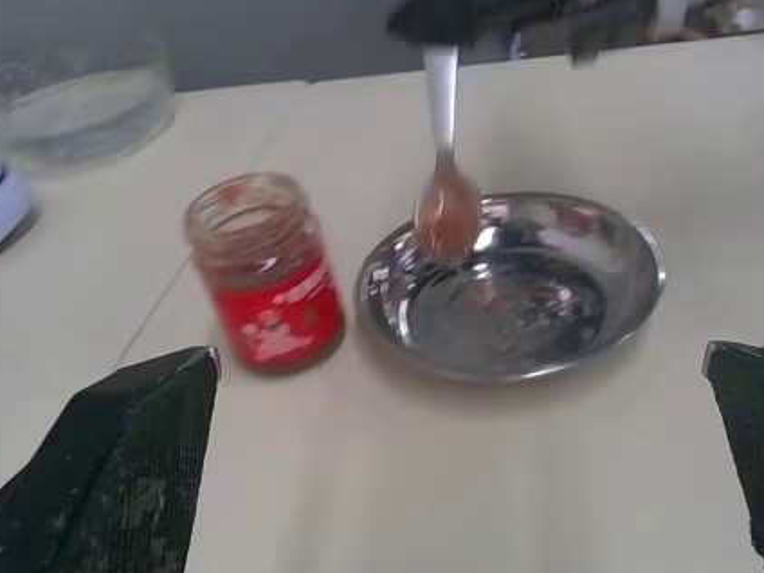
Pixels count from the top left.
Laying a cloth over one half of the frame, left or right, which half leaves the round steel plate at (563, 278) covered?
a. left
b. right
b
If only the right half of the picture were kept, would the round steel plate at (563, 278) be cropped out?
a. no
b. yes
a
